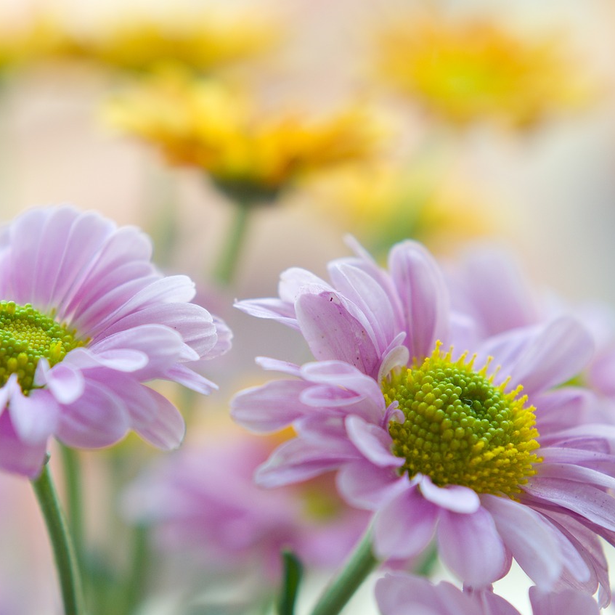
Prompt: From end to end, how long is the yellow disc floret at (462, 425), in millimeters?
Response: I'd say 18 millimeters.

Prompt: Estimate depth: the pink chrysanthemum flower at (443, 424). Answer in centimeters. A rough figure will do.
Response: It's 14 centimeters away.

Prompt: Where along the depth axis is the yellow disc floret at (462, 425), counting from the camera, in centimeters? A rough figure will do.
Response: 14 centimeters, roughly.

